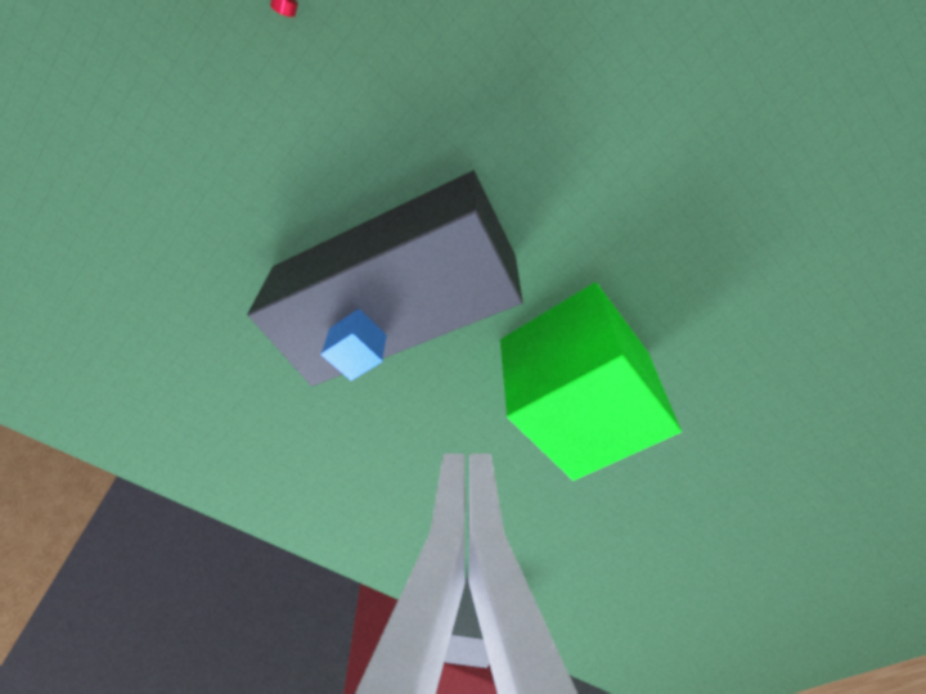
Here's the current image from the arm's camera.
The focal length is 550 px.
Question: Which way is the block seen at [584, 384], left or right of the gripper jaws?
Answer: right

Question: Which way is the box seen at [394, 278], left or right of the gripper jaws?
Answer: left

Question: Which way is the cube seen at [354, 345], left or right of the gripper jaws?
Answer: left

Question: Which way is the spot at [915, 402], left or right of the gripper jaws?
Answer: right

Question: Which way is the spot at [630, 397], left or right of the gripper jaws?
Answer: right

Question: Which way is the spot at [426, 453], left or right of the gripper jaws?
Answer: left

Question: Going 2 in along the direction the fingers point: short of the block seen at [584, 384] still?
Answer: yes

